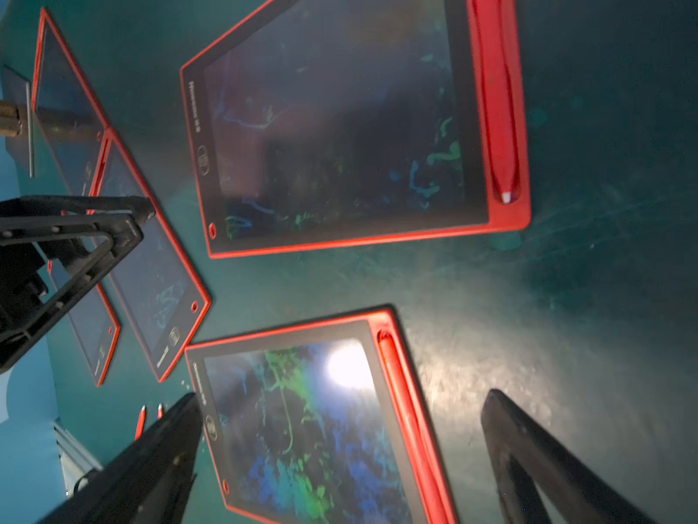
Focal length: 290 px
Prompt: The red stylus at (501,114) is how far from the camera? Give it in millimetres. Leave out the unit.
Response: 125

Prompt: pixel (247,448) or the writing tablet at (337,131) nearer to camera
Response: writing tablet at (337,131)

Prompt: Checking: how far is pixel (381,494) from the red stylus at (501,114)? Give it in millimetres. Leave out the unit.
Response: 206

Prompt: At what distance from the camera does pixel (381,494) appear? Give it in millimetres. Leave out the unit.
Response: 188

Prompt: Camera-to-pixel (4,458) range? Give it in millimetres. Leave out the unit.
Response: 544

